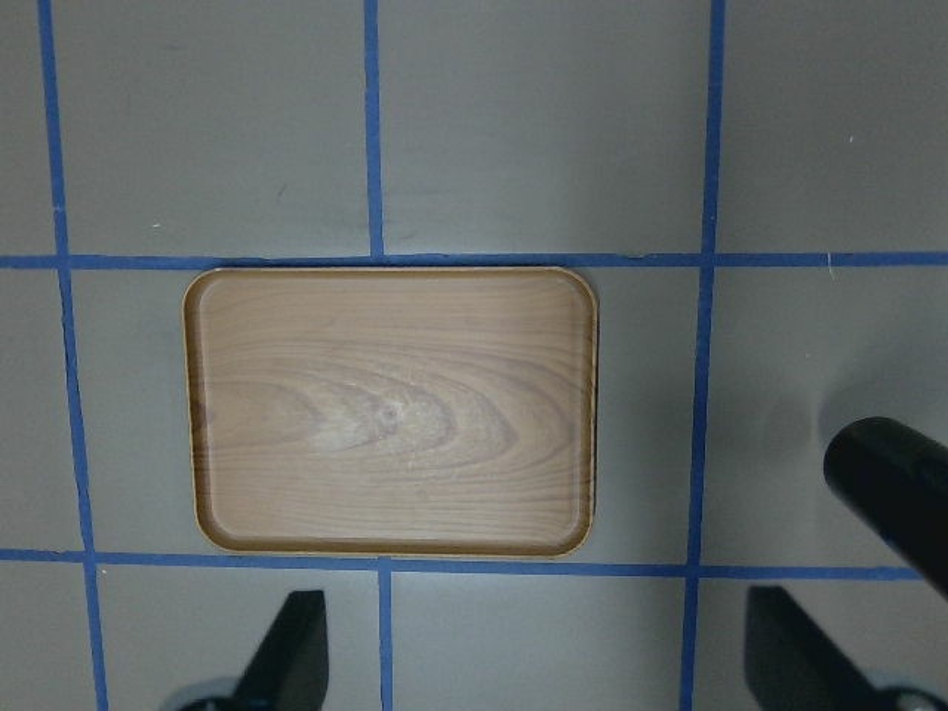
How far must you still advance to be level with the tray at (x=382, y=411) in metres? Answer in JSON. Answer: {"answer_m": 0.368}
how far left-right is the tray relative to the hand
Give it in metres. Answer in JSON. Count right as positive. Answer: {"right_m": -0.086}
